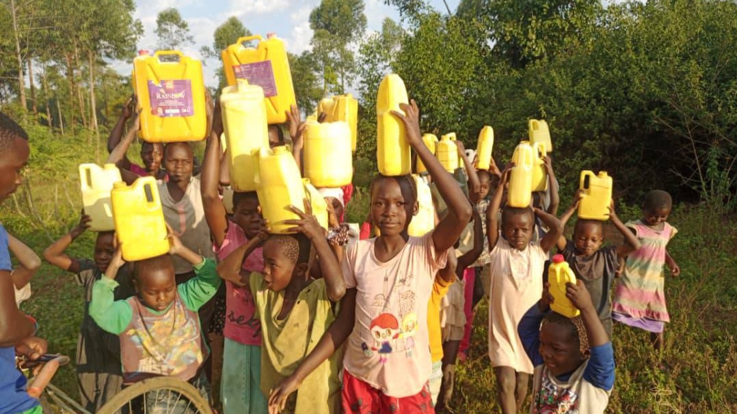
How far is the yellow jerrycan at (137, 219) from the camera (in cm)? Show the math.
Edge pixels: (121, 181), (138, 261)
Physical size ≈ 36.5 cm
Size in the image = √((138 - 121)² + (261 - 181)²) = 82 px
Focal length ≈ 490 px
Distance from the camera = focal length · physical size / size in the image = 490 · 36.5 / 82 = 218.1 cm
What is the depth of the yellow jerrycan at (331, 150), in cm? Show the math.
Edge pixels: (328, 122), (328, 187)
Physical size ≈ 32.8 cm
Size in the image = 187 - 122 = 65 px
Distance from the camera = focal length · physical size / size in the image = 490 · 32.8 / 65 = 247.3 cm
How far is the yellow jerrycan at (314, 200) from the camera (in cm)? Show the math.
Edge pixels: (307, 179), (326, 230)
Physical size ≈ 24.0 cm
Size in the image = √((326 - 307)² + (230 - 179)²) = 54 px
Distance from the camera = focal length · physical size / size in the image = 490 · 24.0 / 54 = 217.8 cm
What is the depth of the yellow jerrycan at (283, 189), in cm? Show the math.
Edge pixels: (272, 147), (290, 234)
Physical size ≈ 35.3 cm
Size in the image = √((290 - 272)² + (234 - 147)²) = 89 px
Distance from the camera = focal length · physical size / size in the image = 490 · 35.3 / 89 = 194.3 cm
